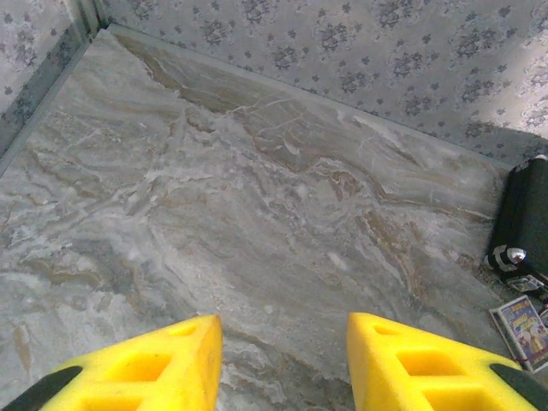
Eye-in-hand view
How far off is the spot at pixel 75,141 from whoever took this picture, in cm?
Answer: 44.0 centimetres.
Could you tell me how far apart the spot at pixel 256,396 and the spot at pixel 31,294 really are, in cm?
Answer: 27.3 centimetres.
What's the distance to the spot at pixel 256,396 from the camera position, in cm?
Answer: 37.5 centimetres.
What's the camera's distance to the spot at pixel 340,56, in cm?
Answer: 50.4 centimetres.
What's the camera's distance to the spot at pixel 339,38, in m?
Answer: 0.476 metres.
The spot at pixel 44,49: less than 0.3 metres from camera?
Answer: No.
